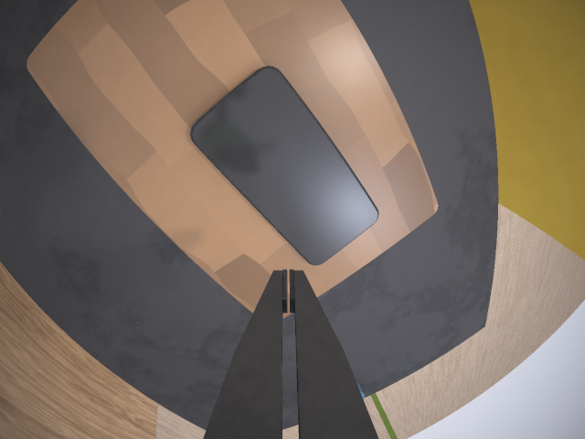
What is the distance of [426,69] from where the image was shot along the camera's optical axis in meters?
0.194

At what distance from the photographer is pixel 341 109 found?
7.75 inches

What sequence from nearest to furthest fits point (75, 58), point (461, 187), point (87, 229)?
point (75, 58) → point (87, 229) → point (461, 187)

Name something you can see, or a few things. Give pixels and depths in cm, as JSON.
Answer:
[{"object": "phone", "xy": [285, 165], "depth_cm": 19.9}]

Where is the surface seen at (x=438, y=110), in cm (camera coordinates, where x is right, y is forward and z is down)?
(12.5, 21.3, -9.4)

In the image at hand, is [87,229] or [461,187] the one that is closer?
[87,229]

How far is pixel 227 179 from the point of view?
0.665 ft

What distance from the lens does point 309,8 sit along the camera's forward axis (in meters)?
0.159

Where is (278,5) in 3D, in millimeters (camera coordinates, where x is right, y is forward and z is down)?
(-9, 154, -143)

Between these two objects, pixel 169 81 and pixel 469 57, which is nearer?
pixel 169 81

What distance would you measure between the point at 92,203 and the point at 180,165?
80mm

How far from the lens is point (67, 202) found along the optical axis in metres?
0.179

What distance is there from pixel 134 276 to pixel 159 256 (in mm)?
34

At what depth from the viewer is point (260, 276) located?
0.247m

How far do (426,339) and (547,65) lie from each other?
520 mm

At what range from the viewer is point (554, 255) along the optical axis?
5.884 feet

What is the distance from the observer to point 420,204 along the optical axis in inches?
9.89

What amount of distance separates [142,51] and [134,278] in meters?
0.181
